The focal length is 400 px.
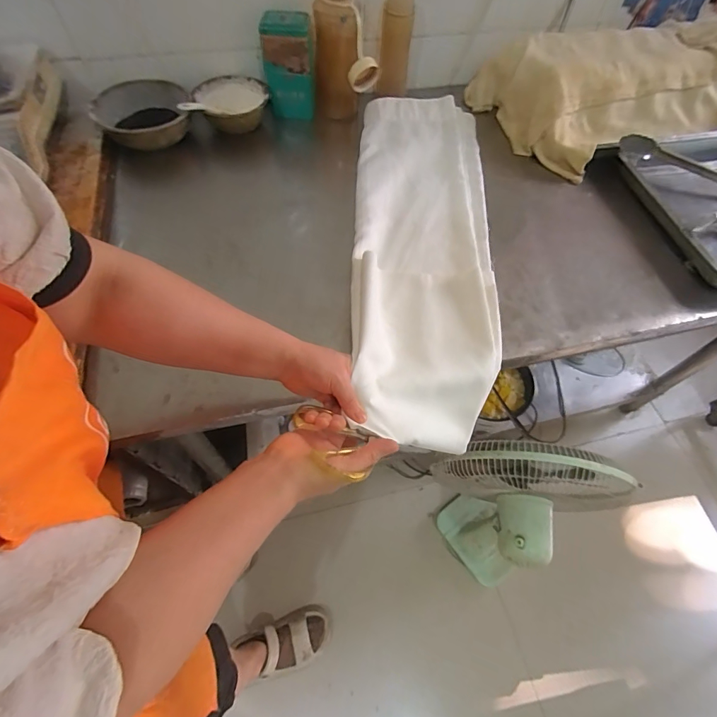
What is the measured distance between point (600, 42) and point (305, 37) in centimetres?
70.9

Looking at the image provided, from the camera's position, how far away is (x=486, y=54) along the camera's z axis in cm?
110.8

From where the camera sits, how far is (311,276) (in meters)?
0.659

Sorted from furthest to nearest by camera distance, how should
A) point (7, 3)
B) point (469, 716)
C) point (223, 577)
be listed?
point (469, 716)
point (7, 3)
point (223, 577)

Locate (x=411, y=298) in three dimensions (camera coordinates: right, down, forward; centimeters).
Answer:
(8.6, -9.7, 63.6)

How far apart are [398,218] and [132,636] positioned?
696mm

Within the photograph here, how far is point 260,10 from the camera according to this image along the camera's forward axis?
806mm

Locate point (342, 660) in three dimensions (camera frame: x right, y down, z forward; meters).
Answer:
(-0.041, 0.776, 1.019)

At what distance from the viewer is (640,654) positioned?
1022mm

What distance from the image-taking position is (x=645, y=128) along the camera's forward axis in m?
0.939

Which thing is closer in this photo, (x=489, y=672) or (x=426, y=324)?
(x=426, y=324)

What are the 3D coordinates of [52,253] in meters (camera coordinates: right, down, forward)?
(-0.230, -0.079, 0.298)

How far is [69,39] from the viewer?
78.5cm

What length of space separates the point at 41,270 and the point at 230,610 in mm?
1093

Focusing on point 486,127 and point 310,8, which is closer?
point 310,8

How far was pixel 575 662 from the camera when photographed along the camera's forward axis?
102.5 cm

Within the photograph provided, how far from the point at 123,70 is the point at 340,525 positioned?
124.4cm

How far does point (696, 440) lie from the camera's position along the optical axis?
1.401 m

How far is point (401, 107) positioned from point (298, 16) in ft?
0.881

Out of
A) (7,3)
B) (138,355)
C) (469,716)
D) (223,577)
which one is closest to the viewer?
(223,577)

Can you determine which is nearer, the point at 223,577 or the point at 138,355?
the point at 223,577

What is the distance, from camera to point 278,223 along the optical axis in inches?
30.14

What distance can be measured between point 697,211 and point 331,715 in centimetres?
141.9
